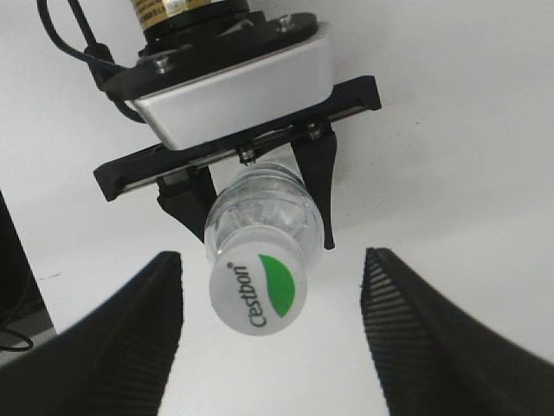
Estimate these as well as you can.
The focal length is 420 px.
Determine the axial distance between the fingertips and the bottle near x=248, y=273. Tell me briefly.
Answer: Roughly 14 mm.
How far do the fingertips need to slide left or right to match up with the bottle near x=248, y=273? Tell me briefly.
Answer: About 8 mm left.
